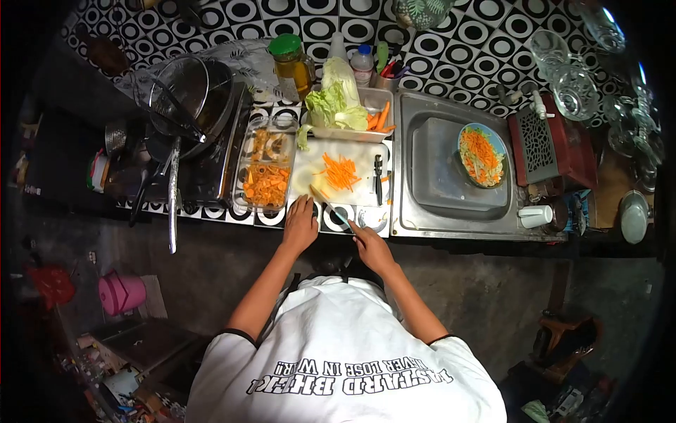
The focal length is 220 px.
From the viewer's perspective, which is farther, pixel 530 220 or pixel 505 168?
pixel 530 220

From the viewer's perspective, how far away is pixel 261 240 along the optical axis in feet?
4.498

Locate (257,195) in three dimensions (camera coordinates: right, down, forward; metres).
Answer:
(-0.237, -0.049, 0.603)

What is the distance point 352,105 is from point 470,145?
359 mm

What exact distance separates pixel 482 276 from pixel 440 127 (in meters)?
1.358

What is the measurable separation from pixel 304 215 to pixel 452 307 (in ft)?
4.383

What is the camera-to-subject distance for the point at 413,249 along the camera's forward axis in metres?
1.482

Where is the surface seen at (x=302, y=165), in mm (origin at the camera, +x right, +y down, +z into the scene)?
(-107, -140, 628)

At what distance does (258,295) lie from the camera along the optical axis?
411 mm

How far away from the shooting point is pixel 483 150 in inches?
19.81

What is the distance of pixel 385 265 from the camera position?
492 mm

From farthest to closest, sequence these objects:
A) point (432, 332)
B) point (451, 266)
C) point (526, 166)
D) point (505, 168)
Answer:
point (451, 266)
point (526, 166)
point (505, 168)
point (432, 332)

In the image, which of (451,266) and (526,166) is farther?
(451,266)

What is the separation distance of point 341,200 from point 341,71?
0.361 meters

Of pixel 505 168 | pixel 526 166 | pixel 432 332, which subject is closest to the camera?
pixel 432 332

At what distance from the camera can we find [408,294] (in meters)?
0.446

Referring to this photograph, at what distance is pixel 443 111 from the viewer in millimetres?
659

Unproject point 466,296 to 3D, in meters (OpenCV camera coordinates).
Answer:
(0.937, 0.615, 1.309)

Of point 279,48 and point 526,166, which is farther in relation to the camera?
point 526,166

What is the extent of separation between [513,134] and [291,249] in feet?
3.064

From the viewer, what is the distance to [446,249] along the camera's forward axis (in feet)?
4.541

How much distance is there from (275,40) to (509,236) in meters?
0.987

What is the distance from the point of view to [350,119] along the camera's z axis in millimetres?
549
